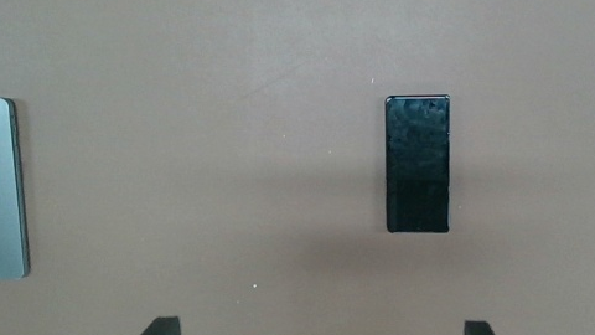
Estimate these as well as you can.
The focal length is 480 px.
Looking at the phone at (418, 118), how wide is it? 70 millimetres.
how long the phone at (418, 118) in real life 154 millimetres.
